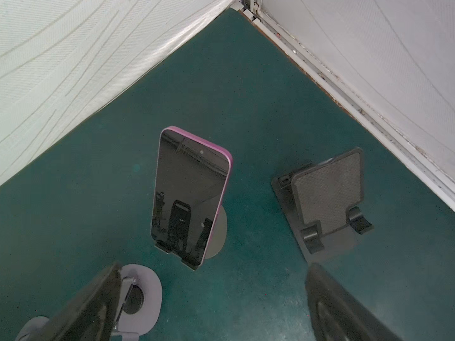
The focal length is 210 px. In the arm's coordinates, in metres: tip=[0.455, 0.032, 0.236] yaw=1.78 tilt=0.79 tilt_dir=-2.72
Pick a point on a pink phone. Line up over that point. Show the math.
Pink phone: at (195, 163)
Where the gripper would land: (243, 240)
Offset right in the picture ≈ -0.029 m
Offset up in the picture ≈ 0.069 m
Picture right, in the arm's axes = (cos(yaw), sin(yaw)) = (cos(1.78), sin(1.78)) = (-0.208, 0.978)
Picture up, in the arm's axes = (-sin(yaw), cos(yaw)) = (-0.978, -0.208)
Move = offset right × picture right + offset up × picture up = -0.029 × (-0.208, 0.978) + 0.069 × (-0.978, -0.208) = (-0.061, -0.043) m
Target = tip + move = (0.455, 0.032) + (-0.061, -0.043) = (0.394, -0.011) m
Distance to move = √((-0.061)² + (-0.043)²) = 0.075 m
Lined up to begin with (within 0.02 m)? 0.075 ≥ 0.02, so no
